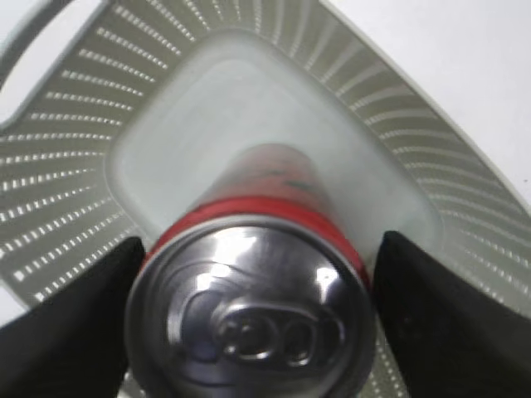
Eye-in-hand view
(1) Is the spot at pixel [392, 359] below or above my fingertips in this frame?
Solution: below
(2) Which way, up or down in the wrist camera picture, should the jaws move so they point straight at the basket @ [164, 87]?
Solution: up
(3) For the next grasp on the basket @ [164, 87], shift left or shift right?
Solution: left
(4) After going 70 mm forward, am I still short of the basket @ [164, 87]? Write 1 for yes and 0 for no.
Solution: 1
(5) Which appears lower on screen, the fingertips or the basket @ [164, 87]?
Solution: the fingertips
